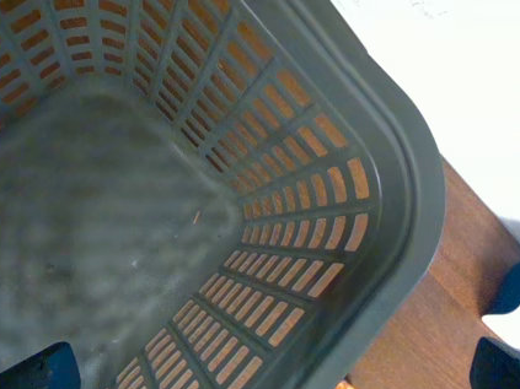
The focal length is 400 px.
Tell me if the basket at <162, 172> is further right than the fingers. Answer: No.
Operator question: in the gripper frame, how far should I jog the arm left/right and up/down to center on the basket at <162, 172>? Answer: 121 mm to the left, 65 mm down.
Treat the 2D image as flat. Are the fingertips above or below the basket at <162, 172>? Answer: Below.
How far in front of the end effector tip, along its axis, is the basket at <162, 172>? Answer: ~327 mm.
